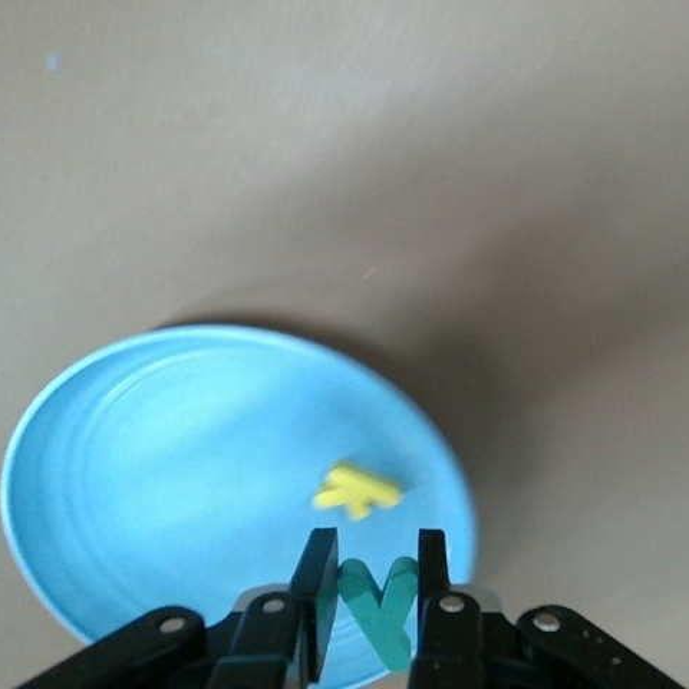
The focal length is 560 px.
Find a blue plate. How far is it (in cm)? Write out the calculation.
Position in the image: (168, 462)
Edge pixels: (2, 507), (440, 434)
Apparent span = √((440 - 2)² + (507 - 434)²) = 444 px
Physical span ≈ 18.3 cm
Distance = focal length · physical span / apparent span = 560 · 18.3 / 444 = 23.1 cm
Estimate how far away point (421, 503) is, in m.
0.24
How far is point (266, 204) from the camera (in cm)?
21.1
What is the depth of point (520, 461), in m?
0.25
